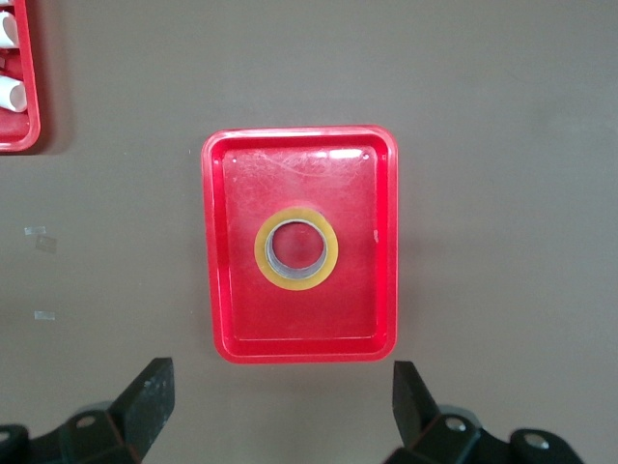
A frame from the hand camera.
Prompt: If a gripper is opened to exactly fit the red tray located at [321, 183] and then used on the tape, would the opening be too narrow or too wide?
Response: too wide

Prompt: Placing ten identical items end to end, which would make the longer row: ten of the red tray located at [321, 183] or the tape?
Response: the red tray

